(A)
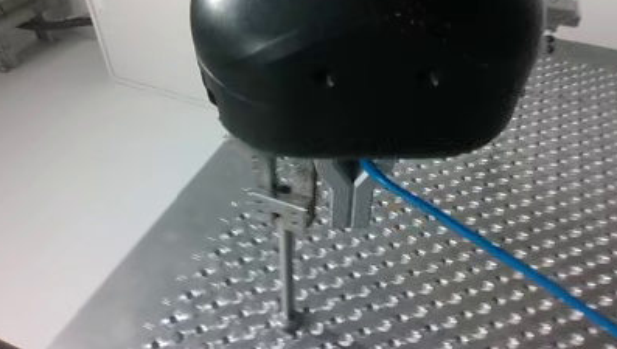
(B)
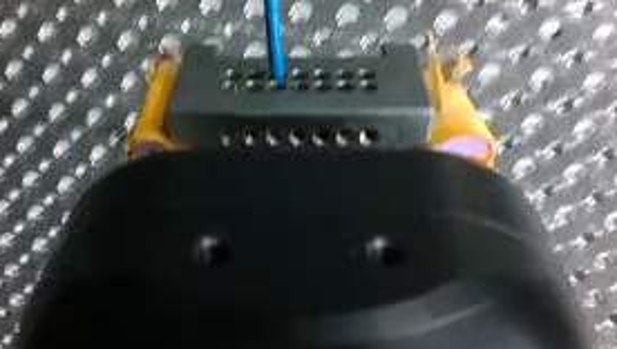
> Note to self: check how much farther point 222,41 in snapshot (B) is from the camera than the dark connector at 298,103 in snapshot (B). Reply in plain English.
Roughly 7.2 inches.
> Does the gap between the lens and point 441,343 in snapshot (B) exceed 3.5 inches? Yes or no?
No.
